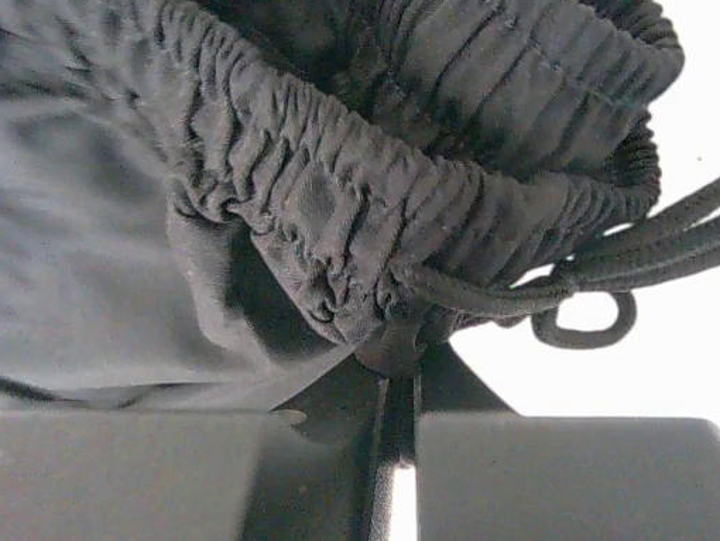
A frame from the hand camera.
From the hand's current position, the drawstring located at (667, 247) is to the right.
